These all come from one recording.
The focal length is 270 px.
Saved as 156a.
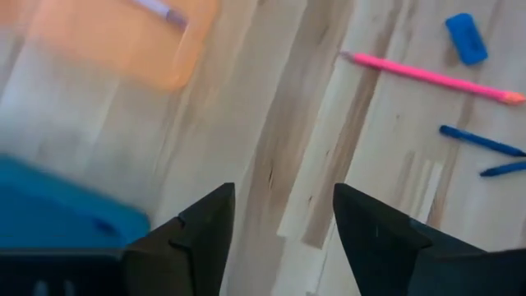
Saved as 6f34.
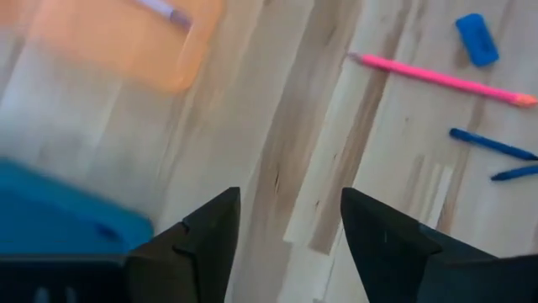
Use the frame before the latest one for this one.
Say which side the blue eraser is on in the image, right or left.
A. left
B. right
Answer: B. right
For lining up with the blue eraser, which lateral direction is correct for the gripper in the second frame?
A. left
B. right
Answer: B. right
